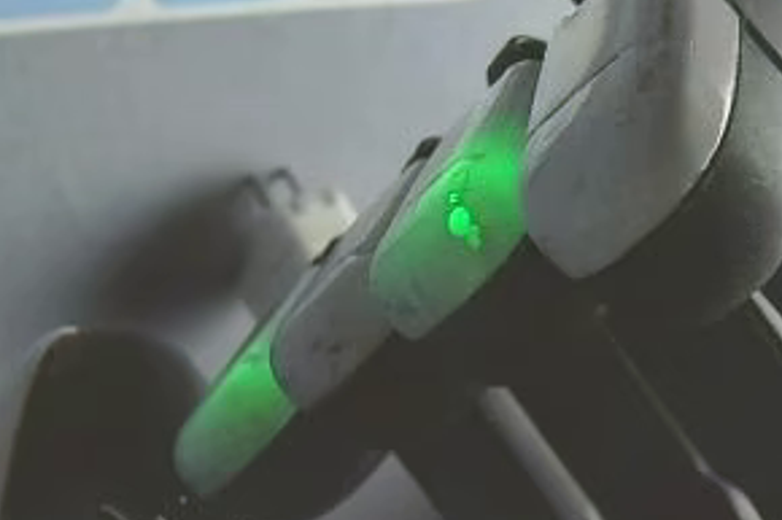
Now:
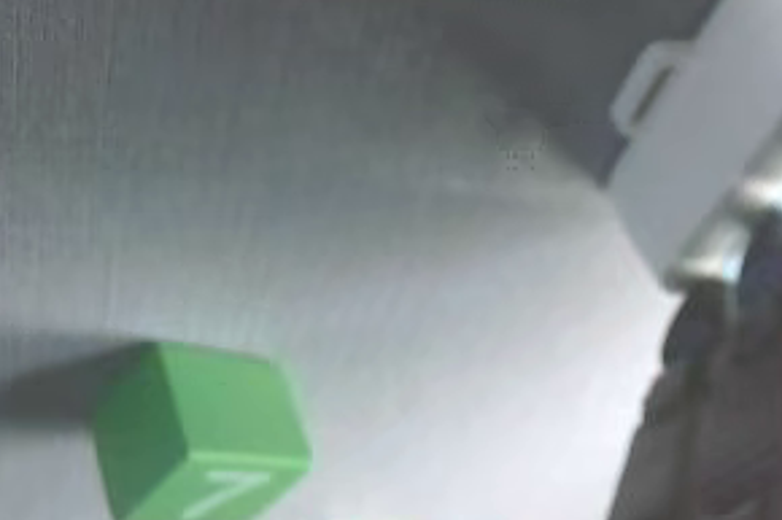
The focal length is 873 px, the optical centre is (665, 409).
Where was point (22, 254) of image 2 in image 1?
out of view
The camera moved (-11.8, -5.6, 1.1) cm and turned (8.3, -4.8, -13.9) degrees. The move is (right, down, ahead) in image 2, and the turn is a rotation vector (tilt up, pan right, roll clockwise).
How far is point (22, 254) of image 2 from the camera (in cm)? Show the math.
Same point in image 1: out of view, so can't triangulate
Estimated depth: about 14.4 cm
